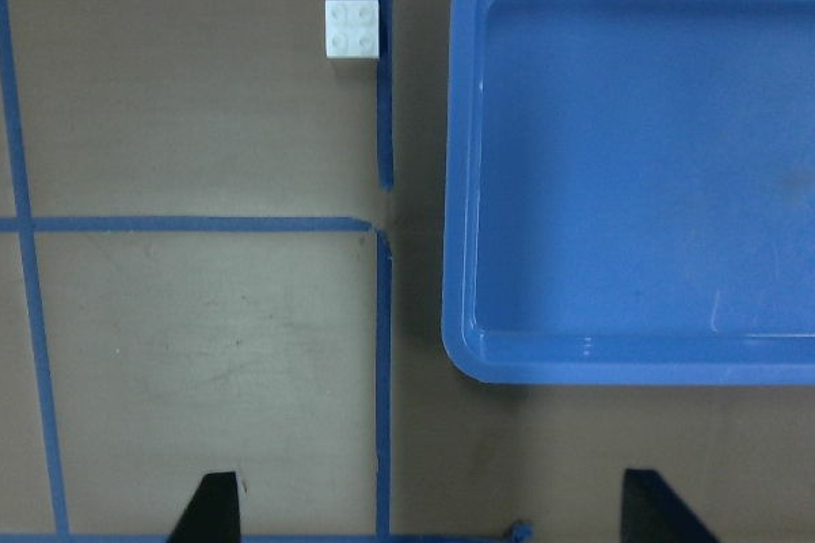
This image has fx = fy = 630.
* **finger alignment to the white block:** Left: 0.034 metres, then up: 0.172 metres.
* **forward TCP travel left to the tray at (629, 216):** 0.271 metres.
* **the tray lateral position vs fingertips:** Right: 0.150 metres.
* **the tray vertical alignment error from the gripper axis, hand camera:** Up: 0.051 metres.
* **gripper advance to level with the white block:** 0.236 metres.
